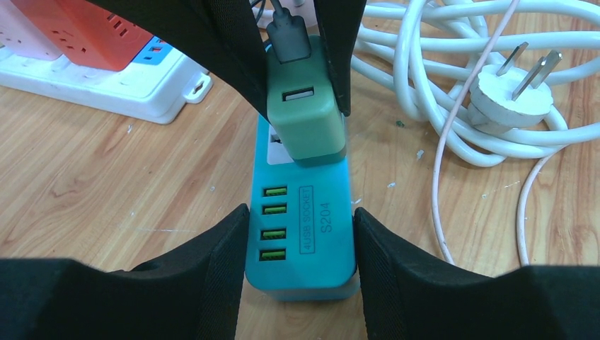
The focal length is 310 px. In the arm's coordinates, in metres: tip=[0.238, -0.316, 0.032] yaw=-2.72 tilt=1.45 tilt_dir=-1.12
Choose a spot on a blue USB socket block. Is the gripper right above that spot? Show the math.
Blue USB socket block: at (301, 261)
Where the gripper would land: (304, 211)
Error right in the picture ~ 0.001 m
Error up in the picture ~ -0.027 m
Picture right, in the arm's axes = (cos(yaw), sin(yaw)) = (cos(-2.72), sin(-2.72)) = (-0.912, -0.409)
Picture up, in the arm's axes = (-sin(yaw), cos(yaw)) = (0.409, -0.912)
Move = error right * picture right + error up * picture up = 0.001 * (-0.912, -0.409) + (-0.027) * (0.409, -0.912) = (-0.012, 0.024) m
New position = tip + move = (0.238, -0.316) + (-0.012, 0.024) = (0.226, -0.292) m
Distance to move = sqrt((-0.012)**2 + 0.024**2) = 0.027 m
Lined up (within 0.02 m)? 0.027 >= 0.02, so no
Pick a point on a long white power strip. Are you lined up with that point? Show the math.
Long white power strip: at (144, 92)
Where the gripper would land: (304, 211)
Error right in the picture ~ -0.115 m
Error up in the picture ~ 0.096 m
Picture right, in the arm's axes = (cos(yaw), sin(yaw)) = (cos(-2.72), sin(-2.72)) = (-0.912, -0.409)
Picture up, in the arm's axes = (-sin(yaw), cos(yaw)) = (0.409, -0.912)
Move = error right * picture right + error up * picture up = -0.115 * (-0.912, -0.409) + 0.096 * (0.409, -0.912) = (0.144, -0.041) m
New position = tip + move = (0.238, -0.316) + (0.144, -0.041) = (0.382, -0.357) m
Distance to move = sqrt(0.144**2 + (-0.041)**2) = 0.150 m
Lined up (within 0.02 m)? 0.150 >= 0.02, so no
